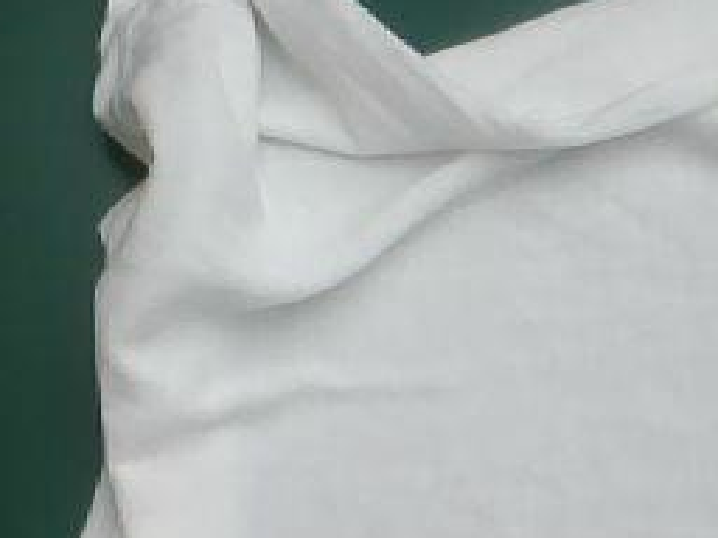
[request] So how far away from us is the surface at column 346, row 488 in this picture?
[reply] Relative to the camera, the surface at column 346, row 488 sits at a depth of 0.42 meters.
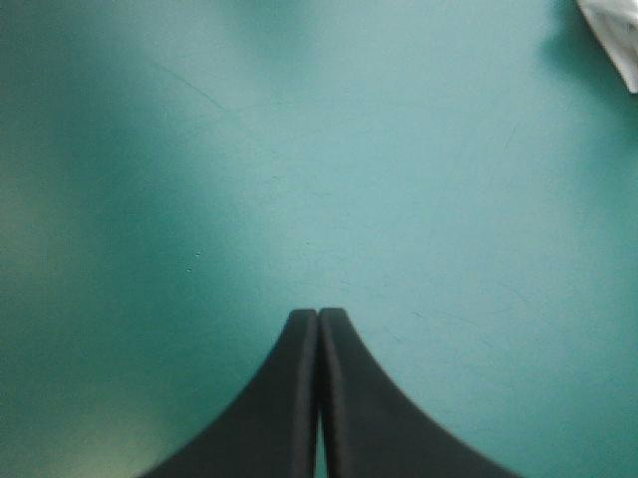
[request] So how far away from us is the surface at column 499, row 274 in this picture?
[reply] Relative to the camera, the surface at column 499, row 274 sits at a depth of 0.39 meters.
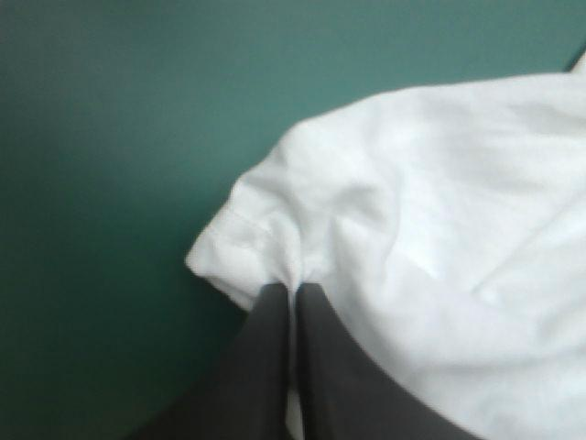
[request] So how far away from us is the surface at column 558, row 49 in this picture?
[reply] Relative to the camera, the surface at column 558, row 49 sits at a depth of 0.18 meters.
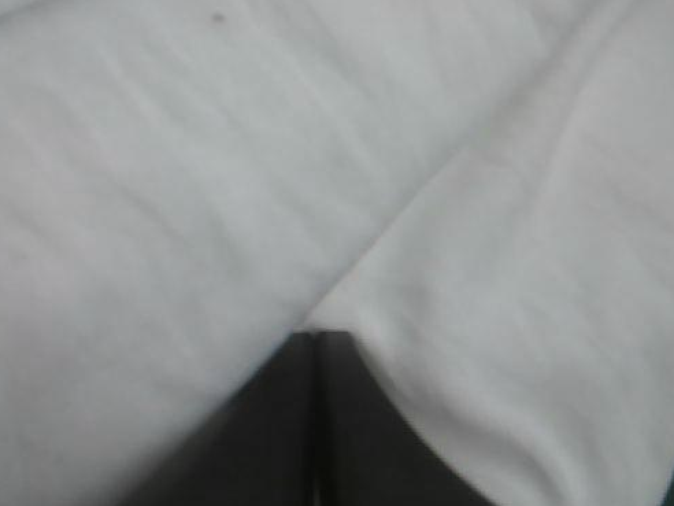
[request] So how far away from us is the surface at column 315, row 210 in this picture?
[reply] Relative to the camera, the surface at column 315, row 210 sits at a depth of 0.12 meters.
